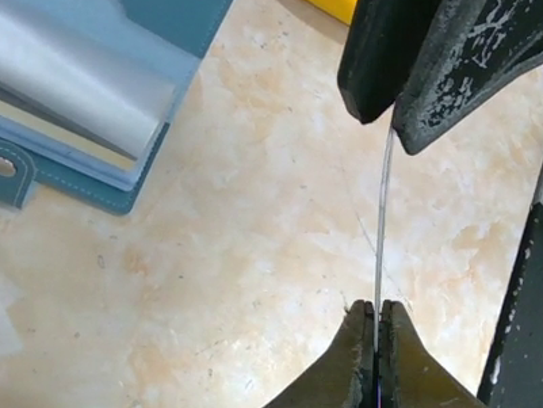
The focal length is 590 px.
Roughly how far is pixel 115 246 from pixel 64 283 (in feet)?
0.092

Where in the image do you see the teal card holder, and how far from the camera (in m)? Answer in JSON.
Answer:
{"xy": [72, 45], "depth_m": 0.297}

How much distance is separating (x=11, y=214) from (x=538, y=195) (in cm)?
34.8

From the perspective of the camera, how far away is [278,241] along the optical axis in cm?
32.4

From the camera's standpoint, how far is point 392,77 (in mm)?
113

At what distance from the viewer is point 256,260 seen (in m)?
0.315

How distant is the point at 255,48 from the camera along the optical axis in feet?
1.207

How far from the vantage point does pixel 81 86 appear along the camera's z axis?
0.292m

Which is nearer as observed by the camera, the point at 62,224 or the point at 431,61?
the point at 431,61

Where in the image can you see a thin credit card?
(382, 216)

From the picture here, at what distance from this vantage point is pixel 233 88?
13.79 inches

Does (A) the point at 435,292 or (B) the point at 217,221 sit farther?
(A) the point at 435,292

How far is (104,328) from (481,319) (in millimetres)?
226

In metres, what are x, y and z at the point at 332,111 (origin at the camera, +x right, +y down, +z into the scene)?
(0.040, -0.058, 0.374)

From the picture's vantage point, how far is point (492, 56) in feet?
0.342

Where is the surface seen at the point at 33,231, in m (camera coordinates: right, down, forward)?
(-0.103, 0.013, 0.279)

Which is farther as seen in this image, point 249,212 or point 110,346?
point 249,212

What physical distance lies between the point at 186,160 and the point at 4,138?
8.2cm

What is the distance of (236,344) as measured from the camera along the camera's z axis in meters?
0.293
